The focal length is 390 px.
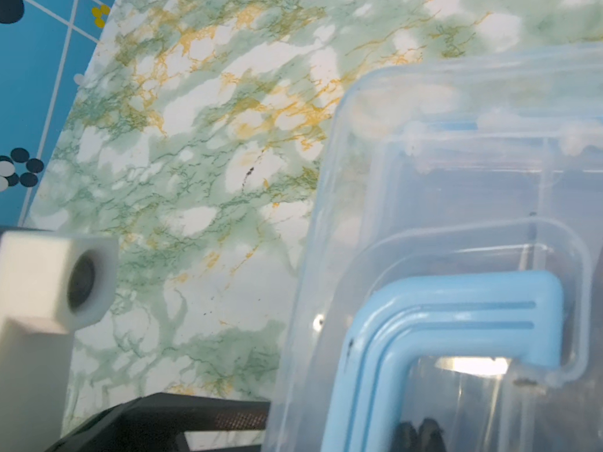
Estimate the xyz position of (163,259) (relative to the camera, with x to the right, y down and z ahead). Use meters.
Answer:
(-0.110, 0.026, 0.376)

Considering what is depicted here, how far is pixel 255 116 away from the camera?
1.165ft

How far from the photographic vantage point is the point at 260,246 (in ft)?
1.021

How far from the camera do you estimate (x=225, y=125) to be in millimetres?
376

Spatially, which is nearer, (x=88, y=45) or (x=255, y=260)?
(x=255, y=260)

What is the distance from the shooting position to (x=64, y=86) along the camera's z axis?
62.4cm

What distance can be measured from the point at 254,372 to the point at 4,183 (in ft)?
1.544

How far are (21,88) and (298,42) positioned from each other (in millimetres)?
412

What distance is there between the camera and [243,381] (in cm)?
28.8

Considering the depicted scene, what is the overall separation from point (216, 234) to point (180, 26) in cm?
25.0

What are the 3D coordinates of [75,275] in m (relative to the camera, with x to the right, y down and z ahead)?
(-0.073, 0.016, 0.158)

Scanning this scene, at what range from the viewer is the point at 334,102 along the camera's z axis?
304 mm

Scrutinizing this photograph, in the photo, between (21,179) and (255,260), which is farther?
(21,179)

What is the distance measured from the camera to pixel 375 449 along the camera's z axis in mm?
93

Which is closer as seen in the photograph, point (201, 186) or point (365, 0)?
point (365, 0)

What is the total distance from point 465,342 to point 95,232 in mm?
428

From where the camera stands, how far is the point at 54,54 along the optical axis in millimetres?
612
